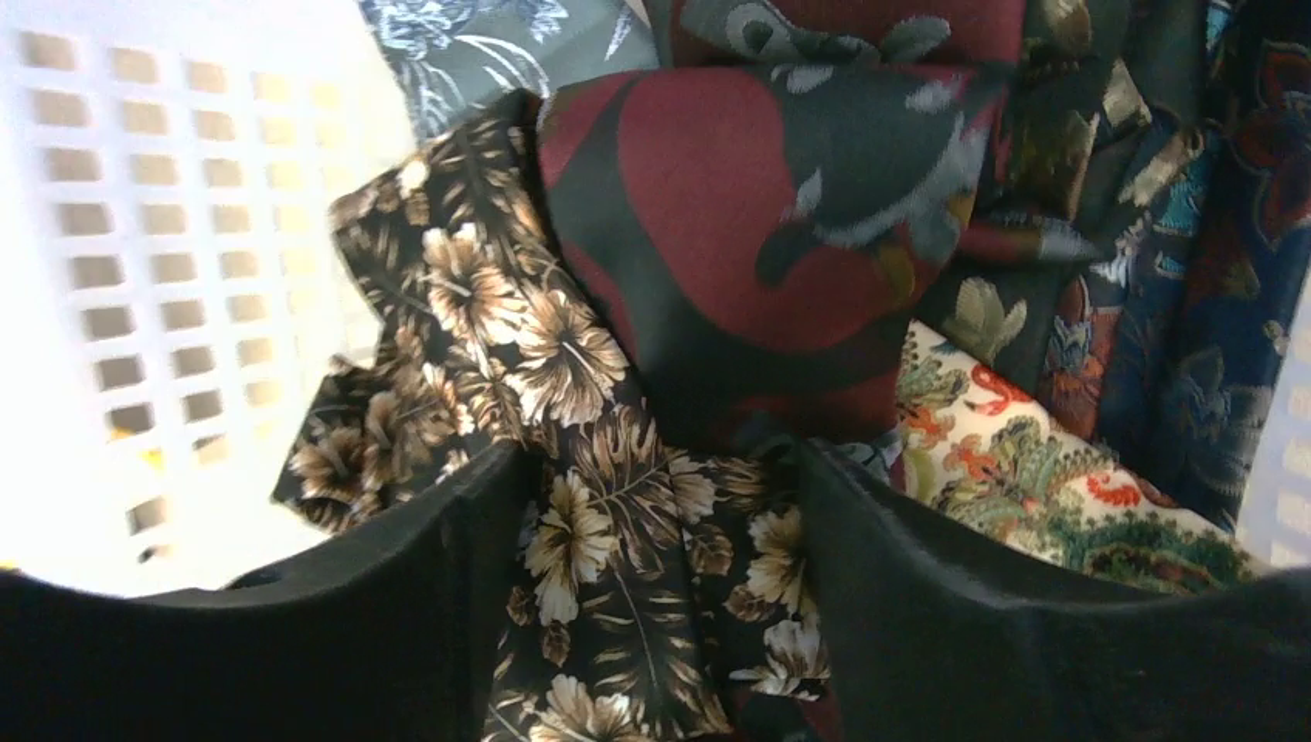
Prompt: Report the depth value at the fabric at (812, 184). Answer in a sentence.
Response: I'd say 9.9 cm.

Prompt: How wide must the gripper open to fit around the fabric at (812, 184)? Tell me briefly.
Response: Somewhere near 6.4 cm.

